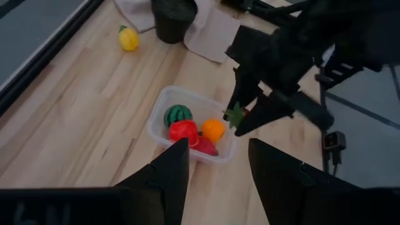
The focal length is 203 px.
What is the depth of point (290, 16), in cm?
76.3
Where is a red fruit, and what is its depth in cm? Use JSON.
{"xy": [183, 132], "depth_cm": 38.0}
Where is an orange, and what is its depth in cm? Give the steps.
Pixel: (214, 128)
Edges: (204, 121), (222, 136)
Span in pixels = √((222 − 204)² + (136 − 121)²) = 23 px
Real span ≈ 5.1 cm
Distance = focal length × real span / span in pixels = 203 × 5.1 / 23 = 45.0 cm
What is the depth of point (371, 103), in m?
2.119
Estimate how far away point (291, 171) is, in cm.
6.8
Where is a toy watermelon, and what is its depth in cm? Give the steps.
Pixel: (178, 115)
Edges: (164, 119), (189, 109)
Span in pixels = √((189 − 164)² + (119 − 109)²) = 27 px
Real span ≈ 5.8 cm
Distance = focal length × real span / span in pixels = 203 × 5.8 / 27 = 43.6 cm
